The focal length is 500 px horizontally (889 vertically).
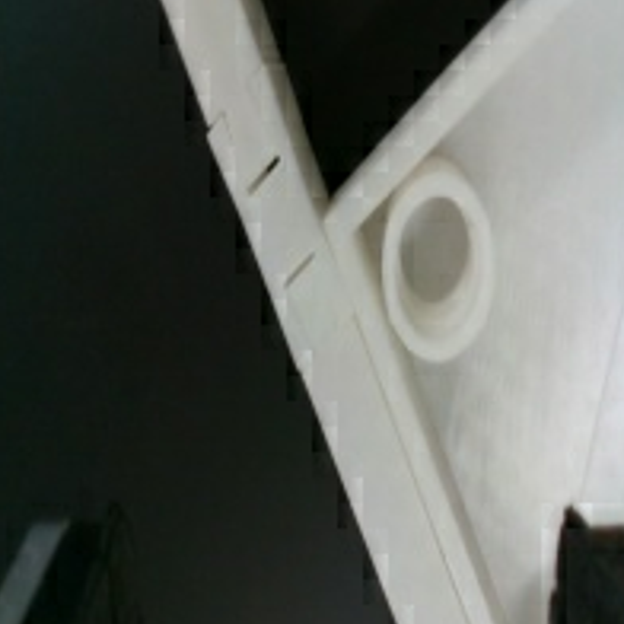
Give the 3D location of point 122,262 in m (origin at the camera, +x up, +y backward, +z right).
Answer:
(0.011, -0.192, -0.072)

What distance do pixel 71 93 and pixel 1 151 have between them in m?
0.032

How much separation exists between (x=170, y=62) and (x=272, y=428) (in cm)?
8.4

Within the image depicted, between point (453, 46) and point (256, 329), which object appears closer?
point (453, 46)

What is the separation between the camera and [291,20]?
0.171 meters

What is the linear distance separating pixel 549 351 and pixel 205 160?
0.127m

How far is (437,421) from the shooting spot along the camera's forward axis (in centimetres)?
18.3

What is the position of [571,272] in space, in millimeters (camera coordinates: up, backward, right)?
(8, -169, 87)

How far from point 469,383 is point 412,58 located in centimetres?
6.7

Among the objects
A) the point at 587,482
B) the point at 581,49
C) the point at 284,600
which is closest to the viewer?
the point at 581,49

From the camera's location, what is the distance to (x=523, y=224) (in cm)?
16.9

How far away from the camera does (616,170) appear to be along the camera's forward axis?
0.533ft

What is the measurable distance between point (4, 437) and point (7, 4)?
98 mm

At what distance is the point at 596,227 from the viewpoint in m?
0.166

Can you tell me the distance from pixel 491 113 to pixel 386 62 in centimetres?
3.6

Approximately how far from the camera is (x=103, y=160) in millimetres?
187

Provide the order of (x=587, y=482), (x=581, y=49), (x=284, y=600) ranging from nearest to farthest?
(x=581, y=49), (x=587, y=482), (x=284, y=600)

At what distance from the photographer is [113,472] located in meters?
0.207

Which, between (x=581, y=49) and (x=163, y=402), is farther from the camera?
(x=163, y=402)

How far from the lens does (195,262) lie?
0.188 m

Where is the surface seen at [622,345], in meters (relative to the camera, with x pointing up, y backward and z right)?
(-0.006, -0.171, 0.106)

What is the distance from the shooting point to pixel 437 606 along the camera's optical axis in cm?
16.6

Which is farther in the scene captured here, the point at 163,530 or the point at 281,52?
the point at 163,530
